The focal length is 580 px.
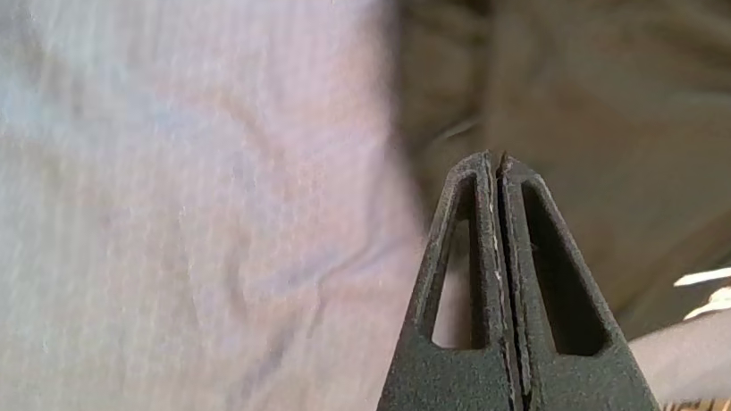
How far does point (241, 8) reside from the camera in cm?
28.2

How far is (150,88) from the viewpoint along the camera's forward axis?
0.875ft

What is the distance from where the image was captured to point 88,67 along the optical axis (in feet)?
0.84

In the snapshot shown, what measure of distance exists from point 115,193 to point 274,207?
0.219 ft

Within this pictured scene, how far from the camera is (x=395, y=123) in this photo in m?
0.30

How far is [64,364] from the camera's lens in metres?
0.27

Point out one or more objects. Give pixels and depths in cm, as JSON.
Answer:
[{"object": "garment", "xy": [674, 87], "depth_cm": 34.4}]

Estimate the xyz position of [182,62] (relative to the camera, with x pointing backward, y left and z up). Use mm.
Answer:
(-272, 81, 65)

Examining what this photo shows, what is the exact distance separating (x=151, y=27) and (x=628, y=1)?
262 millimetres

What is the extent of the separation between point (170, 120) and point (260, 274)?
3.19 inches

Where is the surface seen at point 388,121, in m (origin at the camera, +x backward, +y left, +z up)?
(-0.303, -0.013, 0.044)

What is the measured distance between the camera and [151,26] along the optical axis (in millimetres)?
266

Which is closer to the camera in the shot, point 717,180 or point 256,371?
point 256,371

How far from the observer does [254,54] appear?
0.28 meters

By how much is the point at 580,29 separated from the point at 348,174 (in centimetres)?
15.9

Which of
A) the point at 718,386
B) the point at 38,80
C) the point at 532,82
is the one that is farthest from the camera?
the point at 718,386

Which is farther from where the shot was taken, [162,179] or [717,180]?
[717,180]

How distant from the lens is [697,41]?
1.128 ft
